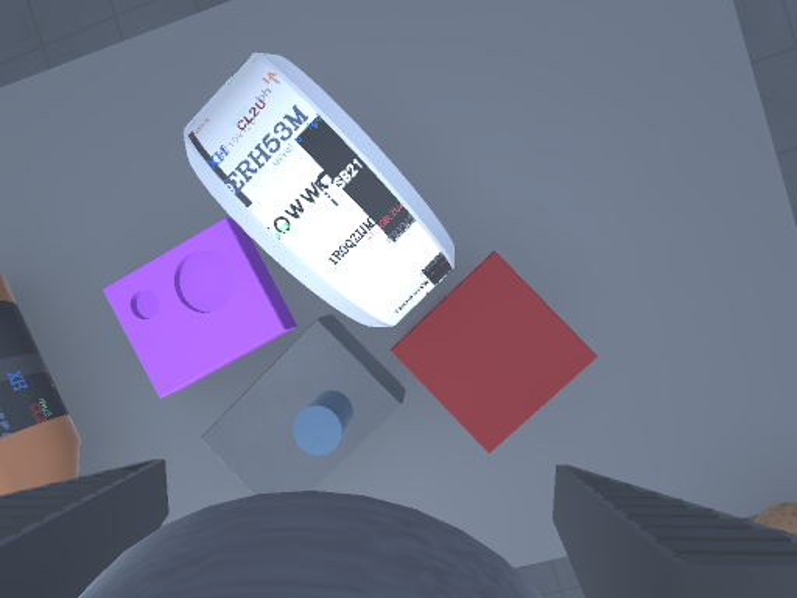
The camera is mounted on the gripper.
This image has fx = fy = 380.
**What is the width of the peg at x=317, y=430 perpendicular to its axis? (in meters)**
0.017

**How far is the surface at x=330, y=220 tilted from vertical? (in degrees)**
70

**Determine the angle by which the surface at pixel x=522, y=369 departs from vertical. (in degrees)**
90

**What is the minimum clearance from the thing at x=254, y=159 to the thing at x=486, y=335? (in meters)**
0.005

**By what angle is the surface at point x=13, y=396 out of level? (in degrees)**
74

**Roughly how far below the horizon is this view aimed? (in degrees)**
85

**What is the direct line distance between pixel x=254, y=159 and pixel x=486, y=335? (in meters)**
0.081

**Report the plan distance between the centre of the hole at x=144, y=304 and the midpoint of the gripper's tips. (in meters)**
0.111

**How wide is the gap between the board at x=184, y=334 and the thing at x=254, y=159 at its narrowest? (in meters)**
0.020

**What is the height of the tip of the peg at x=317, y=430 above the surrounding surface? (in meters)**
0.019

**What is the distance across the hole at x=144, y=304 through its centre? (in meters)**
0.013

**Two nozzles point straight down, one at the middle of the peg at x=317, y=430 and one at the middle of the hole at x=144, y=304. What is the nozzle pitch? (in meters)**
0.091

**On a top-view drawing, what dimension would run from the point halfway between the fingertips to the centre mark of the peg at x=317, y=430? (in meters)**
0.020

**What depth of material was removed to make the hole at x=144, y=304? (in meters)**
0.003

